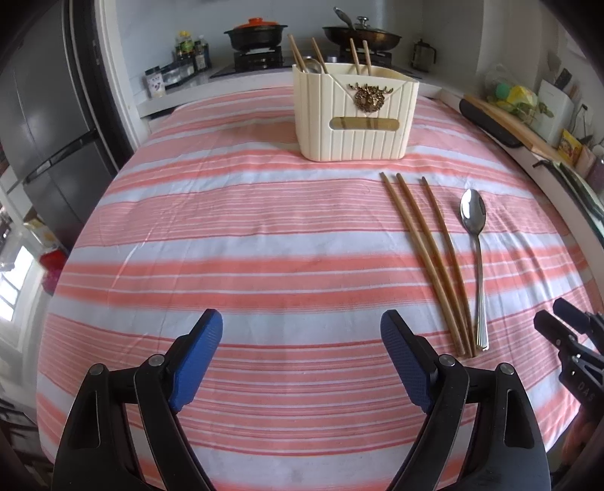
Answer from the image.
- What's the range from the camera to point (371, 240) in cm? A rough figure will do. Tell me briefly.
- Point (371, 240) lies at roughly 22 centimetres from the camera.
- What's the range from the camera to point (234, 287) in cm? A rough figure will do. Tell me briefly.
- Point (234, 287) lies at roughly 19 centimetres from the camera.
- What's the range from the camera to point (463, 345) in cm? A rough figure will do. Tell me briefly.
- Point (463, 345) lies at roughly 15 centimetres from the camera.
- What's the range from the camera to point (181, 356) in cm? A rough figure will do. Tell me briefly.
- Point (181, 356) lies at roughly 7 centimetres from the camera.
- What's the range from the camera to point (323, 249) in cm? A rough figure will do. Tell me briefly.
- Point (323, 249) lies at roughly 21 centimetres from the camera.
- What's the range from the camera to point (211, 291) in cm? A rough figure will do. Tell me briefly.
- Point (211, 291) lies at roughly 19 centimetres from the camera.
